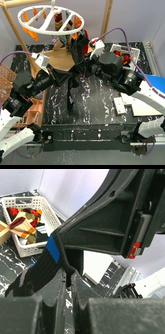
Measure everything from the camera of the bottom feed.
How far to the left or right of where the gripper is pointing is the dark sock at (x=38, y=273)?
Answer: Left by 3 cm
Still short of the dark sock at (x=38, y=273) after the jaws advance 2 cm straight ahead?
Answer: No
